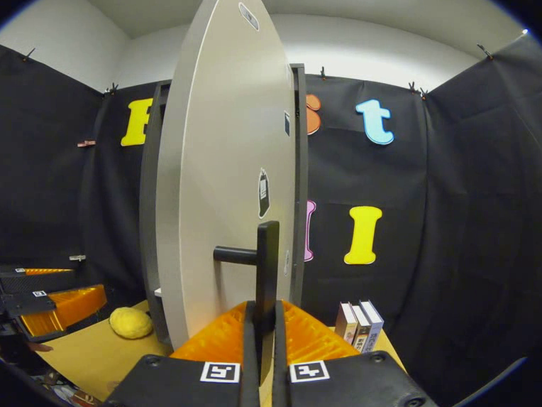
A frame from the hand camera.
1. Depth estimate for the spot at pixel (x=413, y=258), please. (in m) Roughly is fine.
0.70 meters
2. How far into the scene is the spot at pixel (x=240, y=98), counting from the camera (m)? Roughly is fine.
0.14 meters
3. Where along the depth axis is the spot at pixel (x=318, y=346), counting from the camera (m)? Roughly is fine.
0.07 meters
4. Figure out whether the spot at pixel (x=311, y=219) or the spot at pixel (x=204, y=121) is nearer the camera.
the spot at pixel (x=204, y=121)
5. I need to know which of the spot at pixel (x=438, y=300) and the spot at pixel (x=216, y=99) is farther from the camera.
the spot at pixel (x=438, y=300)
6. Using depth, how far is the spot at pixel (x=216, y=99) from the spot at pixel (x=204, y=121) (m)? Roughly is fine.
0.02 meters
